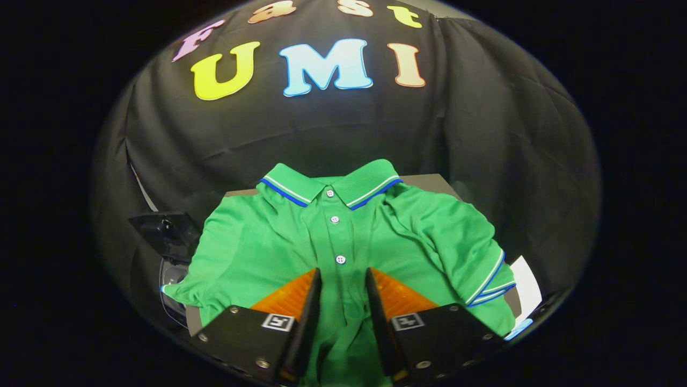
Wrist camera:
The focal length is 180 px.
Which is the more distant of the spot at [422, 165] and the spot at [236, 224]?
the spot at [422, 165]

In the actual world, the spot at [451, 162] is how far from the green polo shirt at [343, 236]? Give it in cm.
82.7 cm

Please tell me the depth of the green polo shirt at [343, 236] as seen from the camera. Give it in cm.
17.7 cm

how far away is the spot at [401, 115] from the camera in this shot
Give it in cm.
67.6 cm

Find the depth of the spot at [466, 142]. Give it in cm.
64.7 cm

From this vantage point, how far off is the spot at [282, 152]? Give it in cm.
68.7 cm

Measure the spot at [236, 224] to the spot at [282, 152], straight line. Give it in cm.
58.2 cm

